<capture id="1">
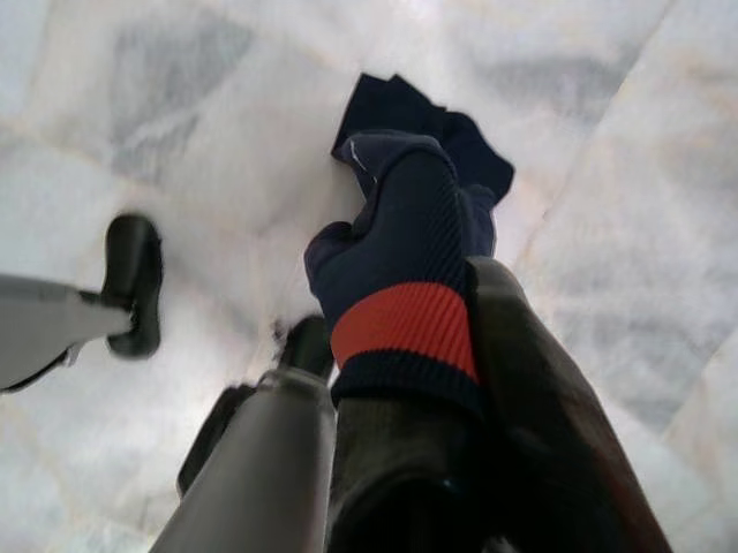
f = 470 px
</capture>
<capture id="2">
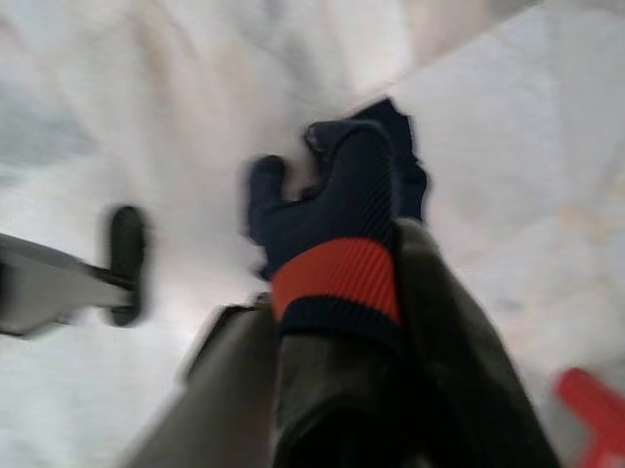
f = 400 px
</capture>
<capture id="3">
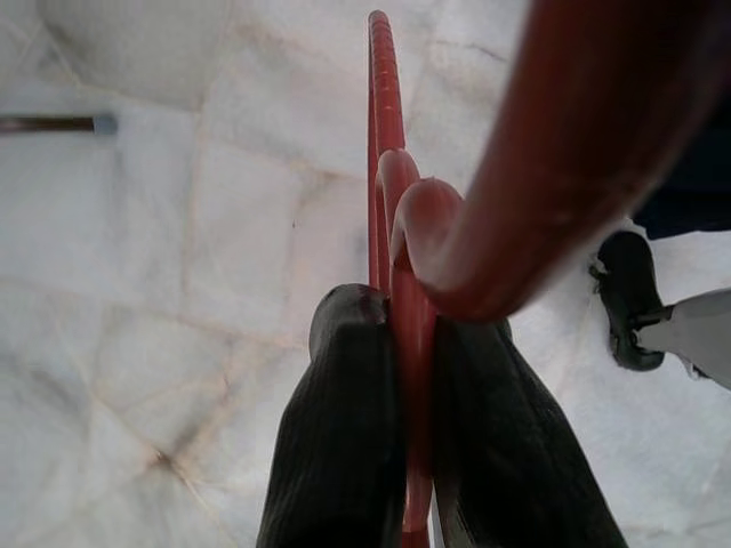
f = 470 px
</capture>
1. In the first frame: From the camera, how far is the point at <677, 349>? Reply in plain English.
The depth at the point at <677, 349> is 27 inches.
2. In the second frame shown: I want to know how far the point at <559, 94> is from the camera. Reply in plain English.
From the look of it, the point at <559, 94> is 26 inches from the camera.
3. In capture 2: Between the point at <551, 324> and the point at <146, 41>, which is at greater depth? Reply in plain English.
Comparing the point at <551, 324> with the point at <146, 41>, the object at greater depth is the point at <551, 324>.
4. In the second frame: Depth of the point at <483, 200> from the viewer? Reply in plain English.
The depth of the point at <483, 200> is 27 inches.
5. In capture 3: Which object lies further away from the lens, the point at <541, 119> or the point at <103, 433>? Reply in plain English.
Given the point at <541, 119> and the point at <103, 433>, the farther one from the lens is the point at <103, 433>.
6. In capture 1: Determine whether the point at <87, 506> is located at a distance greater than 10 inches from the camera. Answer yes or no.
yes
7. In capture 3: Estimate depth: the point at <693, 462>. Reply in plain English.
Looking through the camera, the point at <693, 462> is about 28 inches away.
